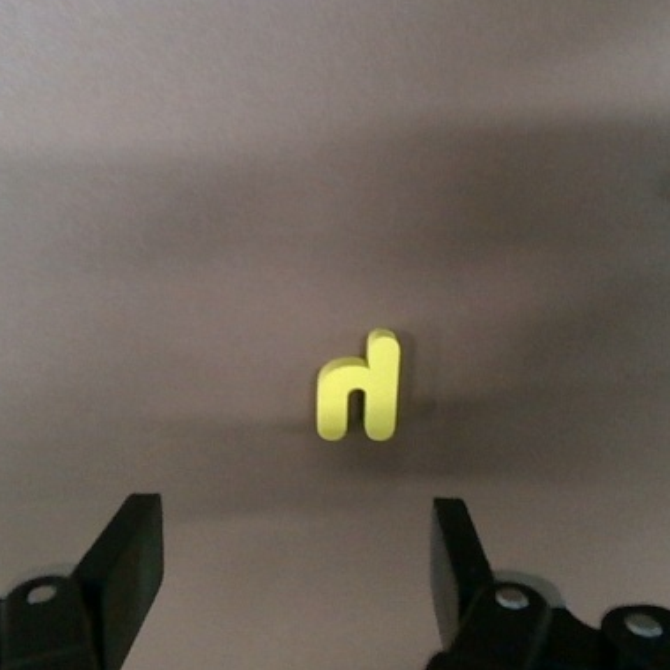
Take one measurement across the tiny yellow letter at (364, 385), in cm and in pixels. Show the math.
Real span ≈ 2.4 cm
Opposite edges: (316, 385), (399, 385)
Apparent span = 399 - 316 = 83 px
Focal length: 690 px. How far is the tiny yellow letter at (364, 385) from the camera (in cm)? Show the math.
Depth = focal length × real span / apparent span = 690 × 2.4 / 83 = 20.0 cm
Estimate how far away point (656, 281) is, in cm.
20.1
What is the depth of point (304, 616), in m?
0.24
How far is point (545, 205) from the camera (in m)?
0.19
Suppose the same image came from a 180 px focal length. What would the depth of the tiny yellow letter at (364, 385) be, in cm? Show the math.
Depth = focal length × real span / apparent span = 180 × 2.4 / 83 = 5.2 cm
